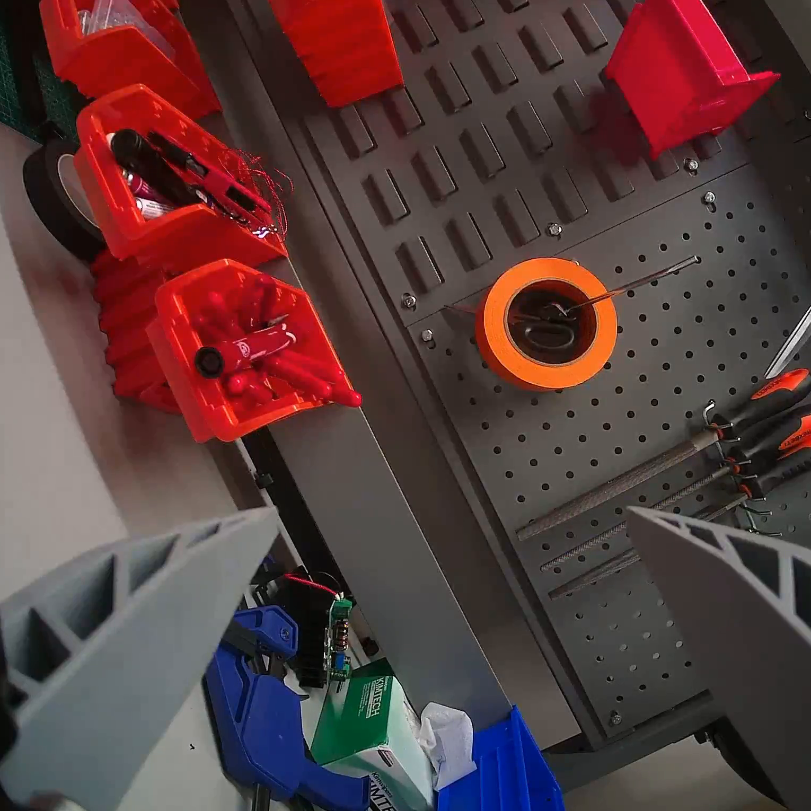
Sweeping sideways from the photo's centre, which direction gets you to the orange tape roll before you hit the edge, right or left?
right
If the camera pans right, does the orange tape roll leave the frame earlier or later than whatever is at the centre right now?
later
